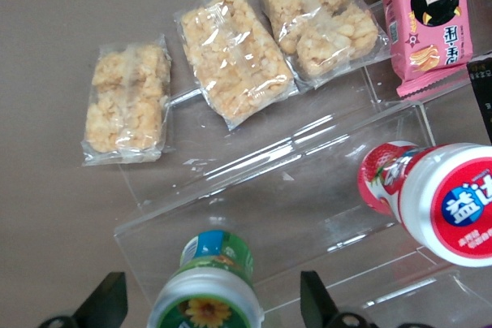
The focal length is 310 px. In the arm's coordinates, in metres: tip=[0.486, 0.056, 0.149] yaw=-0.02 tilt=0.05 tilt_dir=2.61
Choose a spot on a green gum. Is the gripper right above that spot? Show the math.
Green gum: at (208, 306)
Going straight down, the gripper lands at: (216, 275)
Offset right in the image ≈ -0.003 m
Offset up in the image ≈ -0.008 m
Image right, in the arm's axes = (cos(yaw), sin(yaw)) = (cos(-0.02), sin(-0.02)) = (1.000, -0.020)
Image up, in the arm's axes = (-sin(yaw), cos(yaw)) = (0.020, 1.000)
Move = offset right · image right + offset up · image up = -0.003 · (1.000, -0.020) + (-0.008) · (0.020, 1.000) = (-0.003, -0.008) m
Goal = tip + move = (0.486, 0.056) + (-0.003, -0.008) = (0.483, 0.048) m
Length of the move = √((-0.003)² + (-0.008)²) = 0.009 m
Lined up (within 0.02 m)? 0.009 < 0.02, so yes
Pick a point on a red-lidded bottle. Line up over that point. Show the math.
Red-lidded bottle: at (443, 200)
Going straight down, the gripper lands at: (216, 275)
Offset right in the image ≈ 0.102 m
Offset up in the image ≈ 0.038 m
Image right, in the arm's axes = (cos(yaw), sin(yaw)) = (cos(-0.02), sin(-0.02)) = (1.000, -0.020)
Image up, in the arm's axes = (-sin(yaw), cos(yaw)) = (0.020, 1.000)
Move = offset right · image right + offset up · image up = 0.102 · (1.000, -0.020) + 0.038 · (0.020, 1.000) = (0.103, 0.036) m
Goal = tip + move = (0.486, 0.056) + (0.103, 0.036) = (0.589, 0.092) m
Length of the move = √(0.103² + 0.036²) = 0.109 m
Lined up to begin with (within 0.02 m)? 0.109 ≥ 0.02, so no
